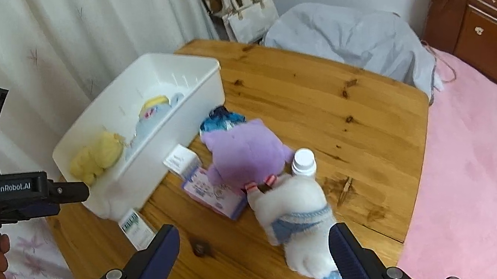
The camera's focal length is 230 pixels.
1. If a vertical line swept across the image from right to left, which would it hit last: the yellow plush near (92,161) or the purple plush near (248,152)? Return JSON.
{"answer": "the yellow plush"}
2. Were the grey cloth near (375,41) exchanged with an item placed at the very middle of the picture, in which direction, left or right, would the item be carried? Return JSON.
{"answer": "right"}
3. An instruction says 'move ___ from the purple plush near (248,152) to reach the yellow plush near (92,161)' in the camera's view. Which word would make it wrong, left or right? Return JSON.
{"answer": "right"}
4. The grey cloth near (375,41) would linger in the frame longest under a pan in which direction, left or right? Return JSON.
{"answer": "right"}
